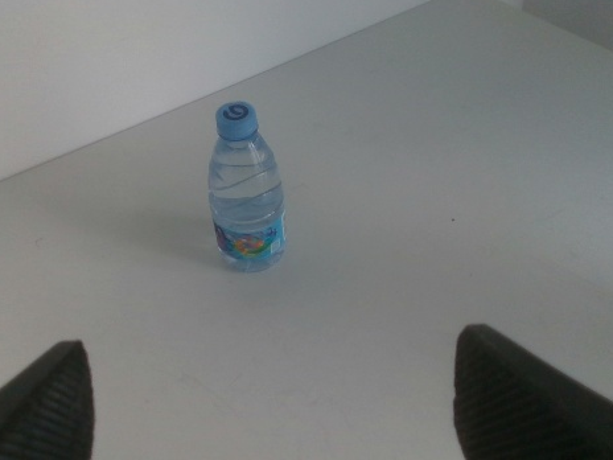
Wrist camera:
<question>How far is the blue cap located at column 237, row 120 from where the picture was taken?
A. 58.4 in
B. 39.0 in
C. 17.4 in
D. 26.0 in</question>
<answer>C</answer>
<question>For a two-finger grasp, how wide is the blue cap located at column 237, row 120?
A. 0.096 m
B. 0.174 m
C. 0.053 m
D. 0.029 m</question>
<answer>D</answer>
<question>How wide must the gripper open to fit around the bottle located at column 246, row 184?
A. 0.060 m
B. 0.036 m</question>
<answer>A</answer>
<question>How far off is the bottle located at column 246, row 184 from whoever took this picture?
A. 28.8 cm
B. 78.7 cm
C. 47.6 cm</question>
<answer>C</answer>
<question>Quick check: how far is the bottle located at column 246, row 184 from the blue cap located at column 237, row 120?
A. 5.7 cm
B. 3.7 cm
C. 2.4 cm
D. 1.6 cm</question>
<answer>A</answer>
